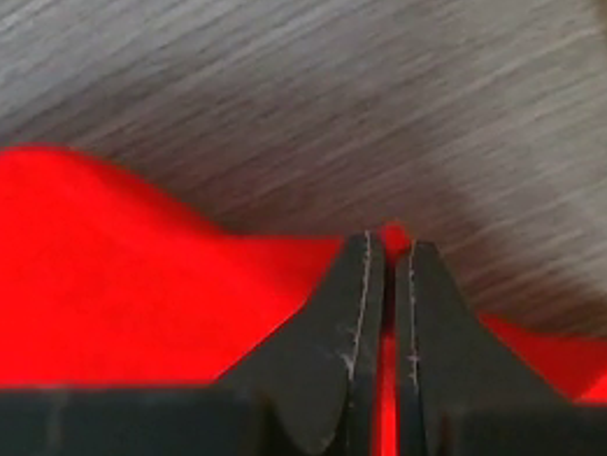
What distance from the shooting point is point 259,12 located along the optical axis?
0.659 feet

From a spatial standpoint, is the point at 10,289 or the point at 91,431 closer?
the point at 91,431

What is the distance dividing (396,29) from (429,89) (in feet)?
0.049

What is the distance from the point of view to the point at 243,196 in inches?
8.64

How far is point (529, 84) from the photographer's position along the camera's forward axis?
190 mm

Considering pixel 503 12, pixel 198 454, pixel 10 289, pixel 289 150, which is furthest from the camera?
pixel 10 289

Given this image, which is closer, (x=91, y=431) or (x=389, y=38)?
(x=91, y=431)

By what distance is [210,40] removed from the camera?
0.679ft

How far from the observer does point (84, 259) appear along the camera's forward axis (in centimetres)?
23.7

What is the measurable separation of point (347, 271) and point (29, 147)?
0.432ft

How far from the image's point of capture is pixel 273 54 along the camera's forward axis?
0.204m

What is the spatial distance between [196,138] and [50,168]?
0.127 feet

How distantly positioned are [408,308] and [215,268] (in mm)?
123

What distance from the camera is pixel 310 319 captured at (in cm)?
10.5

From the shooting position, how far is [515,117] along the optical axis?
0.194 m

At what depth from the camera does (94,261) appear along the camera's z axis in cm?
23.7

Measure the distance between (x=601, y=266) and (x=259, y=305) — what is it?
0.271 ft

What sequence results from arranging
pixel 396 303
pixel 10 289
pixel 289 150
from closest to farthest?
pixel 396 303 < pixel 289 150 < pixel 10 289

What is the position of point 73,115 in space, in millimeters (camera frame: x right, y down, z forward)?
(-55, -27, 224)

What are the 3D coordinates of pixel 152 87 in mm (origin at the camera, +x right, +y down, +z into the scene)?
(-35, -33, 215)

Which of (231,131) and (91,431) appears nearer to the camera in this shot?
(91,431)

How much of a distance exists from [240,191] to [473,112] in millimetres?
59

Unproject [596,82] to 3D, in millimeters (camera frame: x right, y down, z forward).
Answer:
(62, -31, 186)
